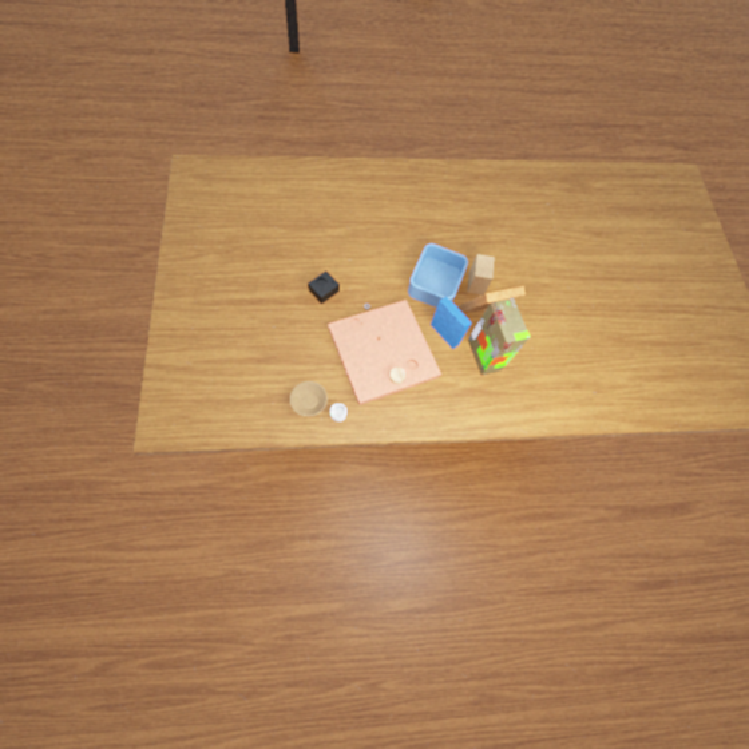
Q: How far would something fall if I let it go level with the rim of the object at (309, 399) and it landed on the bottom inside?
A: 0.7 in
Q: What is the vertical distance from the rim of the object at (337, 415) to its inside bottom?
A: 0.8 in
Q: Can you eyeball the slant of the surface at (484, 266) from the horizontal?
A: 0°
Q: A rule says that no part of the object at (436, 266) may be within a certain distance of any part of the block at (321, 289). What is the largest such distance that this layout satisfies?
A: 7.0 in
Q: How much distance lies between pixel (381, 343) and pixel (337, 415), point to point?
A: 8.2 in
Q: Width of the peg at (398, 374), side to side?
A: 1.4 in
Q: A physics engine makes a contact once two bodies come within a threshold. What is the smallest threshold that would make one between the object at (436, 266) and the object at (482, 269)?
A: 0.7 in
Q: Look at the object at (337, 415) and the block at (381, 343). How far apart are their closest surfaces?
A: 1.4 in
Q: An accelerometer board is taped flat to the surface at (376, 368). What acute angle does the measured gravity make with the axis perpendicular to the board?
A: 0°
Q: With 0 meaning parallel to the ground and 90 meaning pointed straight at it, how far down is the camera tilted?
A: 68°
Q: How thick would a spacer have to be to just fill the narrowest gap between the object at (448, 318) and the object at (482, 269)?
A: 4.9 in
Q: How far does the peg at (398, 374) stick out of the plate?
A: 0.7 in
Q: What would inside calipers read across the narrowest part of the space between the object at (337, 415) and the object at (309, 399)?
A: 0.6 in
